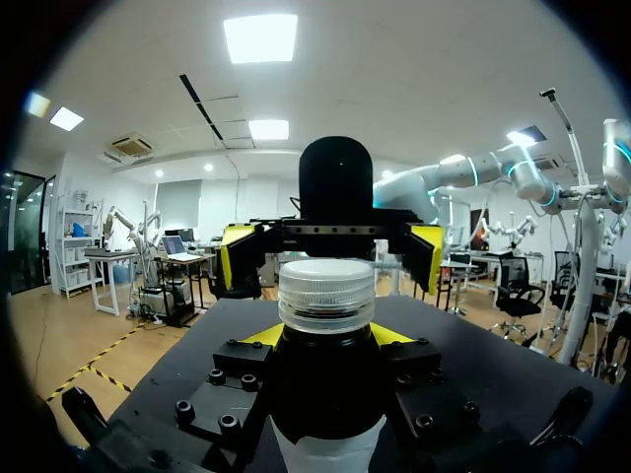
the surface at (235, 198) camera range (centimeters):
431.9
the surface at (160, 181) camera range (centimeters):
408.3
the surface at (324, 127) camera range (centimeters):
256.0
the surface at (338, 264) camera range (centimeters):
9.7
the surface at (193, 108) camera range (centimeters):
180.9
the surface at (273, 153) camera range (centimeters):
322.5
